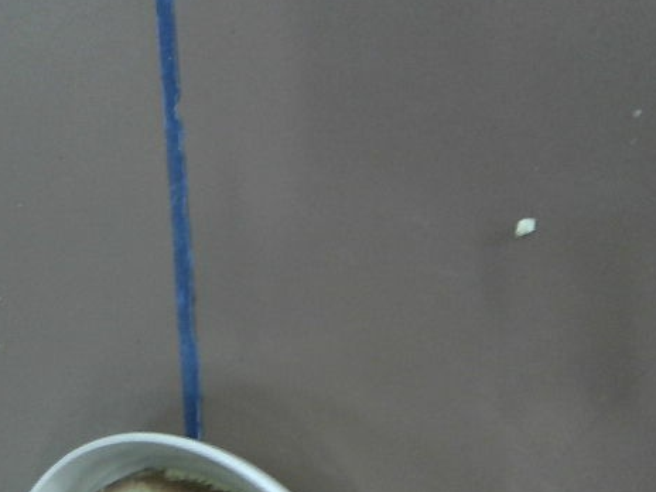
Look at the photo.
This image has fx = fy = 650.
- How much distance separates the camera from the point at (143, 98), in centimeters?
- 30.0 centimeters
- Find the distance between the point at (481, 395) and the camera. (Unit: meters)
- 0.233 meters
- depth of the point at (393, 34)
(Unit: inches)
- 9.5 inches
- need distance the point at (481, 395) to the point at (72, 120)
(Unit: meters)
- 0.233 meters
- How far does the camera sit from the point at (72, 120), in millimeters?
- 322 millimeters
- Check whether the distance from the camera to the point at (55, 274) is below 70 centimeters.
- yes
